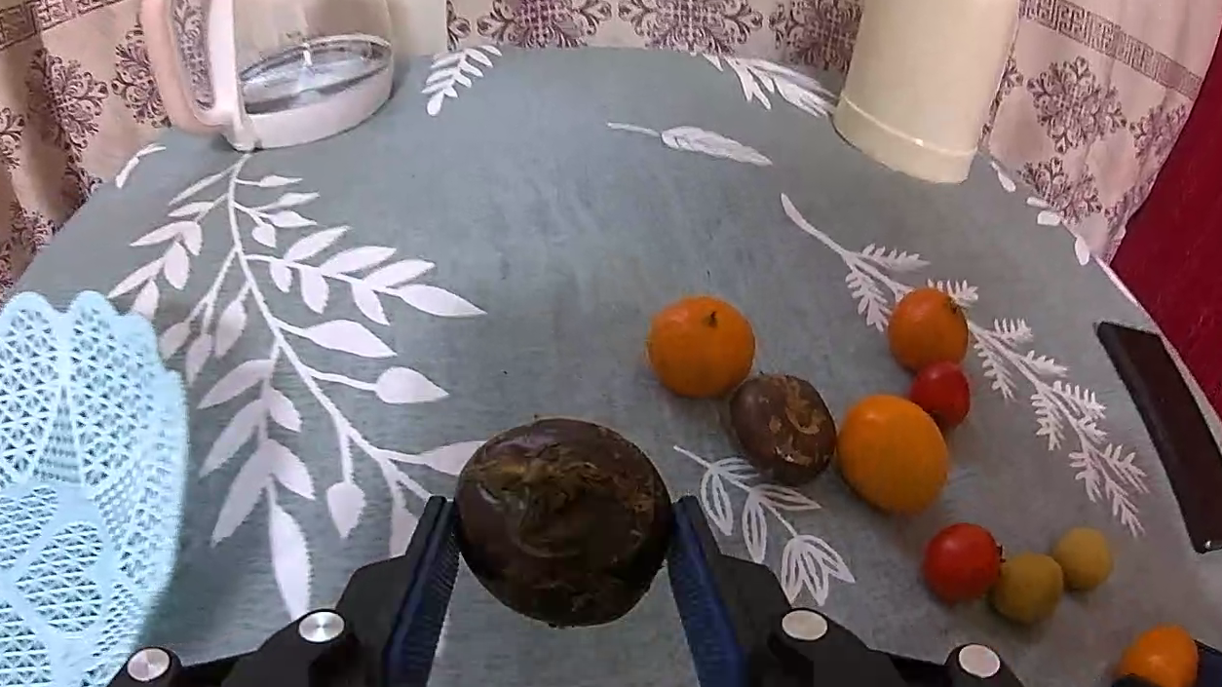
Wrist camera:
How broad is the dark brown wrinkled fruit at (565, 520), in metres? approximately 0.041 m
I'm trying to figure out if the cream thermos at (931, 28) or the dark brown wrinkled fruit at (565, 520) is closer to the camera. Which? the dark brown wrinkled fruit
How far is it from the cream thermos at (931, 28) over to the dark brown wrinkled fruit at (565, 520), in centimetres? approximately 42.4 cm
